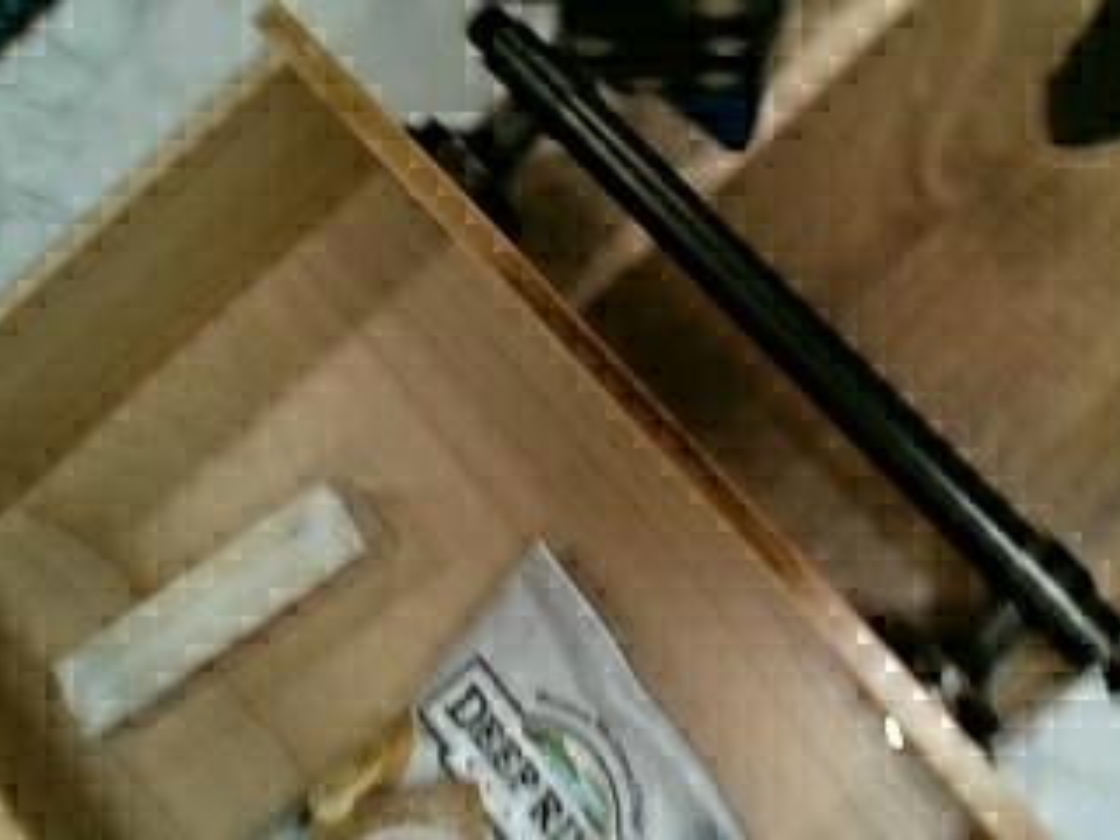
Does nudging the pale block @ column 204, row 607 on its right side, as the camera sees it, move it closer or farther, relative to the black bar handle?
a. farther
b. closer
a
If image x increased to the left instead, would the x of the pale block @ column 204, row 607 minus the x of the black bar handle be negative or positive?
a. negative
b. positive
b
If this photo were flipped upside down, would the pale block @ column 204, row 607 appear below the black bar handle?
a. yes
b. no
b
